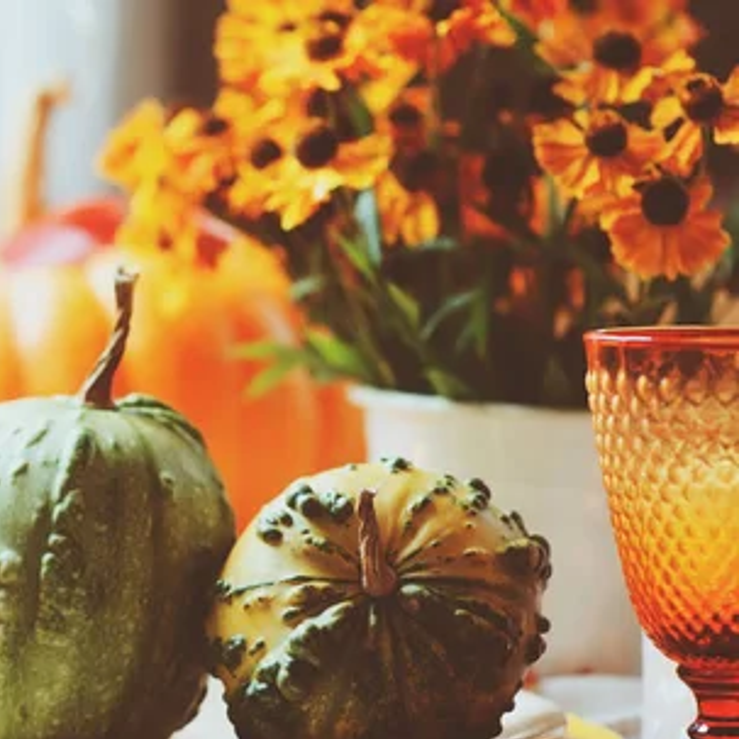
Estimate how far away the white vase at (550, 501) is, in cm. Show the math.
Edge pixels: (351, 390), (638, 669)
Actual span ≈ 13.5 cm
Span in the image = √((638 - 351)² + (669 - 390)²) = 400 px
Focal length ≈ 3540 px
Distance = focal length · actual span / span in the image = 3540 · 13.5 / 400 = 119.5 cm
